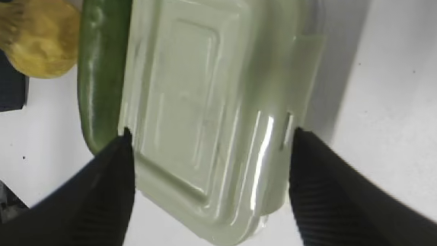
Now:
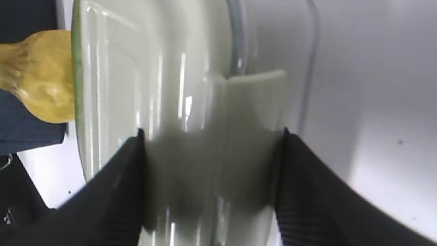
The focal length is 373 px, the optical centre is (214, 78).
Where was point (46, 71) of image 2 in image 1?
[43, 28]
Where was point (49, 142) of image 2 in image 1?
[9, 107]
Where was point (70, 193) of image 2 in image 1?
[25, 159]
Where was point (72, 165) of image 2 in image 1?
[32, 131]
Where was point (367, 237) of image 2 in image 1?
on the gripper
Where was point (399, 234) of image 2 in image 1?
on the gripper
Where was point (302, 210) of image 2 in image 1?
on the gripper
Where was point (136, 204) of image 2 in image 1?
on the gripper
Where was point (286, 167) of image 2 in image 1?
on the gripper
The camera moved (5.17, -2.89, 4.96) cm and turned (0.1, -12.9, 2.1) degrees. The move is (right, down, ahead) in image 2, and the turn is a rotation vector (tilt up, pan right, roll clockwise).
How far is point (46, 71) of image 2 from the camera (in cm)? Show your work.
Same point in image 1: (43, 28)
Lens distortion: small
Corrected for the turn = (43, 28) rotated by (-0.1, 12.9, -2.1) degrees = (135, 37)
Parallax in x = 135 - 46 = 89 px
Pixels from centre = 135 - 214 = -79 px
Depth = (focal length · move right - pixels from centre · move ahead) / parallax = (373 · 5.17 - (-79) · 4.96) / 89 = (1928.41 - (-391.84)) / 89 = 2320.25 / 89 = 26.1 cm
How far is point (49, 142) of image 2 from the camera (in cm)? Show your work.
Same point in image 1: (9, 107)
Lens distortion: small
Corrected for the turn = (9, 107) rotated by (-0.1, 12.9, -2.1) degrees = (109, 110)
Parallax in x = 109 - 49 = 60 px
Pixels from centre = 109 - 214 = -105 px
Depth = (focal length · move right - pixels from centre · move ahead) / parallax = (373 · 5.17 - (-105) · 4.96) / 60 = (1928.41 - (-520.8)) / 60 = 2449.21 / 60 = 40.8 cm
